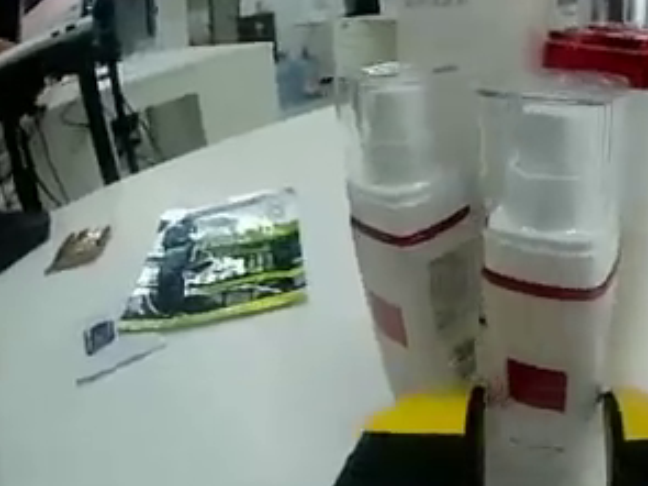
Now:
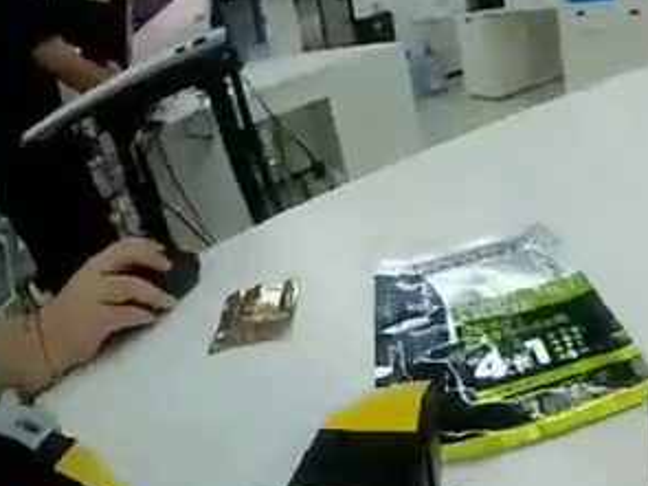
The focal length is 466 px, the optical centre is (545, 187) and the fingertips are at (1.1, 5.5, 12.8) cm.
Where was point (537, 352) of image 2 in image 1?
[237, 267]
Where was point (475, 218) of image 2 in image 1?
[250, 185]
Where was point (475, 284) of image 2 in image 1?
[221, 225]
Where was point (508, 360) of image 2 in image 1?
[218, 271]
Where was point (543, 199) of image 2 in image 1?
[303, 170]
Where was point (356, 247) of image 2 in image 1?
[162, 204]
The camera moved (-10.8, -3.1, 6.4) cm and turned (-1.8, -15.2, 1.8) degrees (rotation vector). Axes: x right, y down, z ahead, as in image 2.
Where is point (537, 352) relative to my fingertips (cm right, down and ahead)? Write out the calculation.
Same point in image 1: (237, 267)
Lens distortion: too large to triangulate
Depth ~ 20.1 cm
Right of the camera ~ -0.4 cm
Down from the camera ~ 7.5 cm
From the fingertips = (right, down, depth) - fingertips = (-0.4, 7.5, 20.1) - (1.1, 5.5, 12.8) = (-1.5, 2.0, 7.3) cm
If I closed now, would that point be between the fingertips? no
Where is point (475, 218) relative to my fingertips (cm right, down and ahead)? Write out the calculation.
Same point in image 1: (250, 185)
Lens distortion: too large to triangulate
Depth ~ 33.2 cm
Right of the camera = (x - centre x) * depth / focal length = (475 - 545) * 33.2 / 466 = -5.0 cm
Down from the camera = (y - centre y) * depth / focal length = (218 - 187) * 33.2 / 466 = 2.2 cm
From the fingertips = (right, down, depth) - fingertips = (-5.0, 2.2, 33.2) - (1.1, 5.5, 12.8) = (-6.1, -3.3, 20.4) cm
If I closed now, would that point be between the fingertips? no
